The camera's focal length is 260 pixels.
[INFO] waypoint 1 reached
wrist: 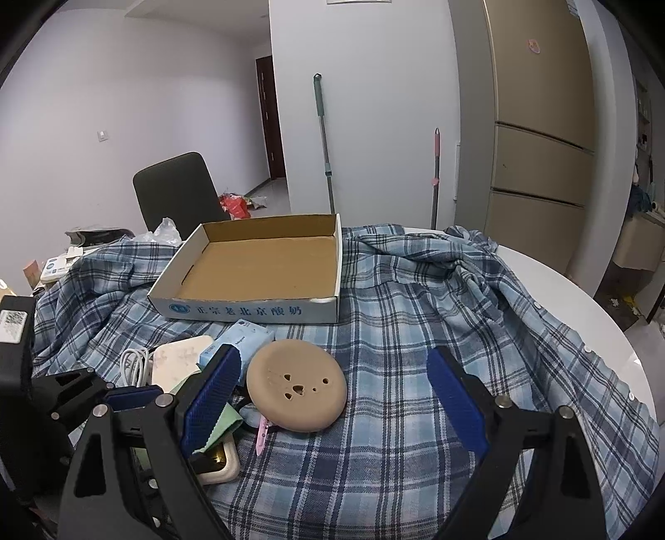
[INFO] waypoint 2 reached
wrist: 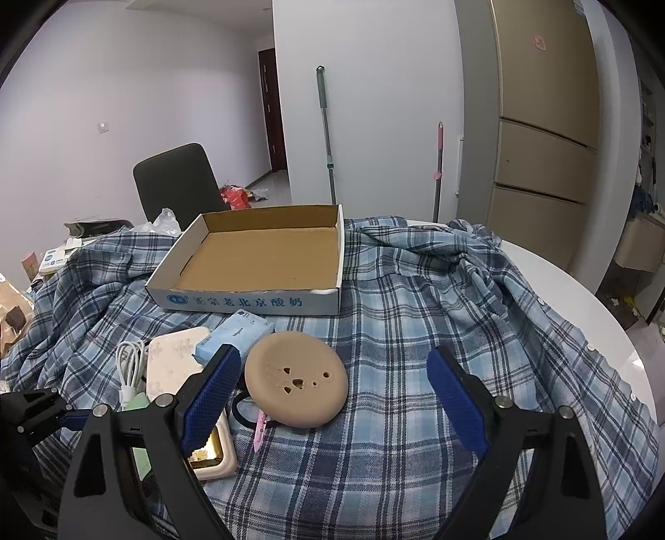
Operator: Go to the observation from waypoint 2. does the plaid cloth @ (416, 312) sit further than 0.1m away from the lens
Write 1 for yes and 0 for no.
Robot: 1
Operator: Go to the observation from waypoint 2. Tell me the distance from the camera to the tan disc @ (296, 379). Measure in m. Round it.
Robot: about 0.17m
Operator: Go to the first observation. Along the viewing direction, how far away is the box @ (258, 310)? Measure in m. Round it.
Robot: about 0.26m
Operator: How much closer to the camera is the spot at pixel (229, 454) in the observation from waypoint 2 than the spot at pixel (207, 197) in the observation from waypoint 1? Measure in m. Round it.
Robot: 0.90m
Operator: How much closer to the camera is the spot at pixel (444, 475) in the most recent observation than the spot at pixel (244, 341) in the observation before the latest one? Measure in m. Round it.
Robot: 0.09m
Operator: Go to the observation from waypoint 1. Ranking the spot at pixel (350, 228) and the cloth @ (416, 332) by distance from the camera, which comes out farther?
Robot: the spot at pixel (350, 228)
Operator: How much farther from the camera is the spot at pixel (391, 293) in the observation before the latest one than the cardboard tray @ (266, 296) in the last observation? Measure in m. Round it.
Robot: 0.05m
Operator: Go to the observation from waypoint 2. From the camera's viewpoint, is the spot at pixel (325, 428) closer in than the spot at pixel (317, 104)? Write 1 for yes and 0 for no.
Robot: 1
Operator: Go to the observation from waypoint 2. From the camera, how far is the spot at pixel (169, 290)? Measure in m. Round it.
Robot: about 0.25m
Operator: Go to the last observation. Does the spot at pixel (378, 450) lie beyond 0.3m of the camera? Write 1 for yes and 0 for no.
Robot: 0
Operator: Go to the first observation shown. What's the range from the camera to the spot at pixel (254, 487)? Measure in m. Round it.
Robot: about 0.13m
